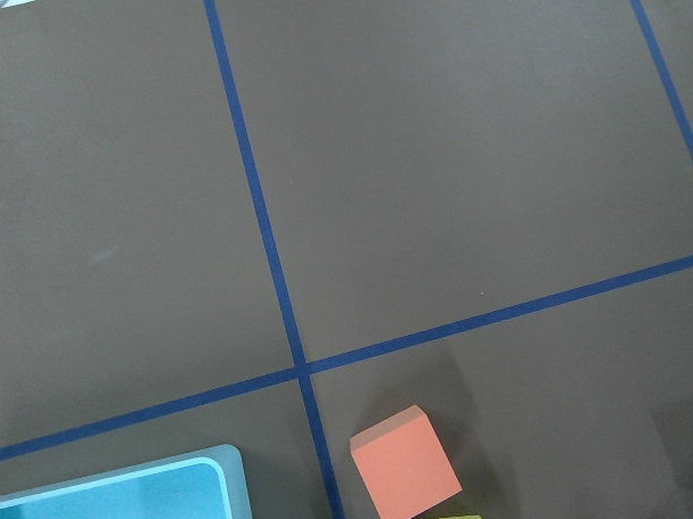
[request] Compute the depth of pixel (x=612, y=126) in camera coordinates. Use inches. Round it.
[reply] 19 inches.
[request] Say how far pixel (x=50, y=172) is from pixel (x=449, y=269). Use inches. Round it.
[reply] 15 inches.
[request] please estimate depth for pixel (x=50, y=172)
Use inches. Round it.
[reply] 19 inches.
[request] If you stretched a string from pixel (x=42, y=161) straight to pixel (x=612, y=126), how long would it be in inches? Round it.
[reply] 21 inches.
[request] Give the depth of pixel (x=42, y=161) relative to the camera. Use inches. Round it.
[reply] 19 inches.
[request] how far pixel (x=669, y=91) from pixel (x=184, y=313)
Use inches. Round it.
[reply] 20 inches.
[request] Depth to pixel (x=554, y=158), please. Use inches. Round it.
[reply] 19 inches.
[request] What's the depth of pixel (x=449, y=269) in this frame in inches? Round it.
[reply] 19 inches.
